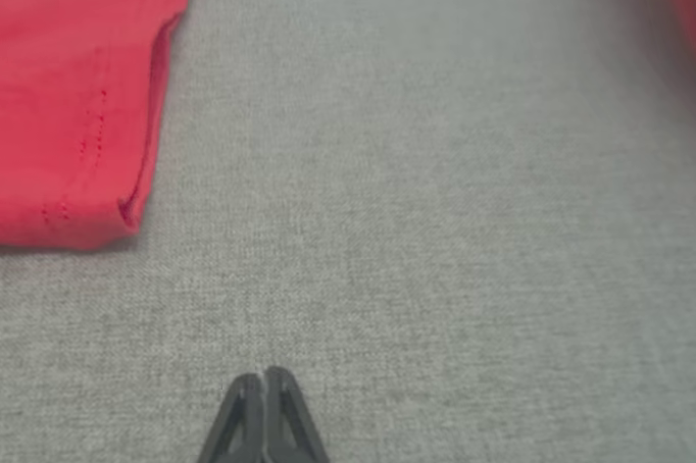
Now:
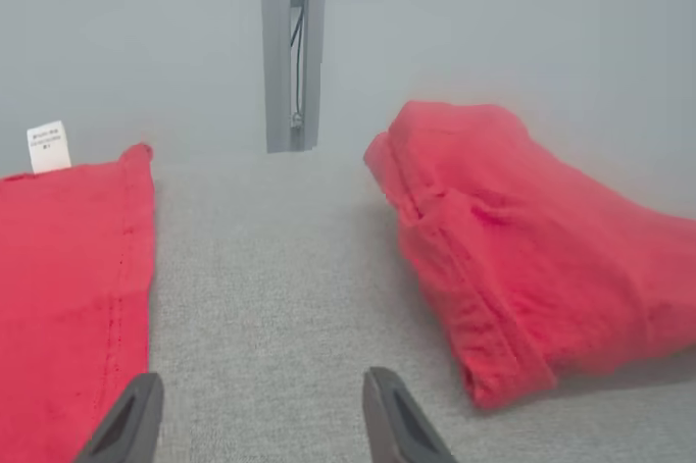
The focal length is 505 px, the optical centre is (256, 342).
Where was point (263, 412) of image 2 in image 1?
[451, 202]
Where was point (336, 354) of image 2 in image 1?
[555, 125]
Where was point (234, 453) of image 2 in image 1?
[411, 257]
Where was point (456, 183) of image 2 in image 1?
out of view
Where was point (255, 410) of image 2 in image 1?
[437, 199]
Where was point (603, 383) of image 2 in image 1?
out of view
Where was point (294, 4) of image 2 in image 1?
out of view
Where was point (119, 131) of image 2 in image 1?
out of view
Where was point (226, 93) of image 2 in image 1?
out of view
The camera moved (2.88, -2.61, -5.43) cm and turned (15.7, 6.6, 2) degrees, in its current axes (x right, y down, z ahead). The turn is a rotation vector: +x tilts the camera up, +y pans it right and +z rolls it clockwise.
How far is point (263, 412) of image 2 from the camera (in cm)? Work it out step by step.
In image 1: (451, 202)
Lens distortion: small
Without the rotation = (451, 202) rotated by (-15.7, -6.6, -2) degrees = (378, 341)
Shift in x = 378 - 263 = 115 px
Pixels from centre = 378 - 256 = 122 px
Depth = (focal length * move right - pixels from centre * move ahead) / shift = (505 * 2.88 - 122 * (-5.43)) / 115 = (1454.4 - (-662.46)) / 115 = 2116.86 / 115 = 18.4 cm
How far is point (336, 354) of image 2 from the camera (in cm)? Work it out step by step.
In image 1: (555, 125)
Lens distortion: small
Without the rotation = (555, 125) rotated by (-15.7, -6.6, -2) degrees = (458, 274)
Shift in x = 458 - 336 = 122 px
Pixels from centre = 458 - 256 = 202 px
Depth = (focal length * move right - pixels from centre * move ahead) / shift = (505 * 2.88 - 202 * (-5.43)) / 122 = (1454.4 - (-1096.86)) / 122 = 2551.26 / 122 = 20.9 cm
